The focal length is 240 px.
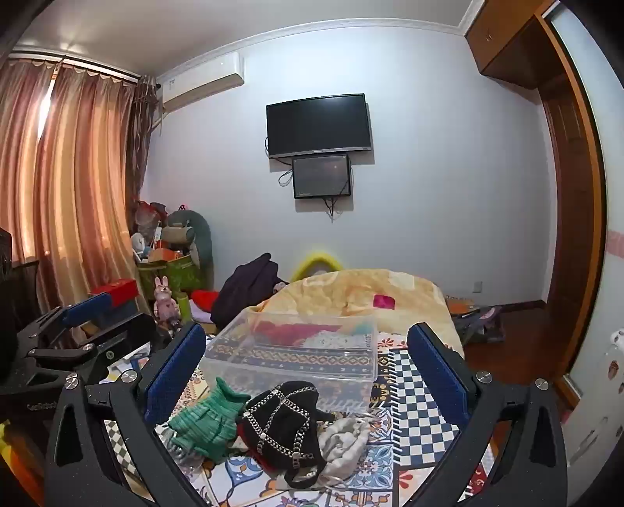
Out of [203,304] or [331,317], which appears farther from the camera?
[203,304]

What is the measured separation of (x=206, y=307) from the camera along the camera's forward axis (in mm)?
1222

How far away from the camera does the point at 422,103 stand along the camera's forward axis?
1.361 metres

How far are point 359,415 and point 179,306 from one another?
111.5cm

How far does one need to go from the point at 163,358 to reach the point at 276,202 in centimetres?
176.4

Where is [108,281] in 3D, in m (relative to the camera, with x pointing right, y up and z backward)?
(-1.547, -0.178, -1.430)

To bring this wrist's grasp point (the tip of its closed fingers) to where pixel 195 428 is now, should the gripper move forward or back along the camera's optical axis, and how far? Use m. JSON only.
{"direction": "forward", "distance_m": 0.072}

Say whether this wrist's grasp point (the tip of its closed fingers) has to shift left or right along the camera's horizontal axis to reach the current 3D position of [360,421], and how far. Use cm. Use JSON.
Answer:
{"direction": "right", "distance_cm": 6.6}

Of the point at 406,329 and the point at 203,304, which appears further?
the point at 203,304

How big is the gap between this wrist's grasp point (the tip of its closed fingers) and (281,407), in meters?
0.157

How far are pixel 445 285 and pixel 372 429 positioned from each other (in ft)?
5.635

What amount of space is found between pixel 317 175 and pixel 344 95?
639 mm

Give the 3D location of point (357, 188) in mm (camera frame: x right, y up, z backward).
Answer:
(370, 492, -1628)

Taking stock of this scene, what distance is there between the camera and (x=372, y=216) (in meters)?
1.652

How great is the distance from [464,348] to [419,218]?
96.4 centimetres

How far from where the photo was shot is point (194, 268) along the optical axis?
1.789m

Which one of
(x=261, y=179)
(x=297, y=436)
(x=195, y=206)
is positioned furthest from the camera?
(x=195, y=206)

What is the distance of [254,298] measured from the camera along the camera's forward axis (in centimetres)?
102.6

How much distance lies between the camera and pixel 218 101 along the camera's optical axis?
5.485 feet

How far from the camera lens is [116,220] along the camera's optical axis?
150.2 centimetres

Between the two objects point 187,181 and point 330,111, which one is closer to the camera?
point 330,111

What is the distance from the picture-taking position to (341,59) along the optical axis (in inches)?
54.92

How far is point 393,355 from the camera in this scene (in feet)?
1.291

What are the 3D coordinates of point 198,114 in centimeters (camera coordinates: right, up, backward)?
(-95.3, 129.8, -172.9)

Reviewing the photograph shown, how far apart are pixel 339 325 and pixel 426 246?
4.815ft

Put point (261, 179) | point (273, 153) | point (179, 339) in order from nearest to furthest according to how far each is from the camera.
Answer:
point (179, 339)
point (273, 153)
point (261, 179)

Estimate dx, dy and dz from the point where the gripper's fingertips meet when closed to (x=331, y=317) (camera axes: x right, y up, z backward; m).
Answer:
(0.046, -0.068, -0.290)
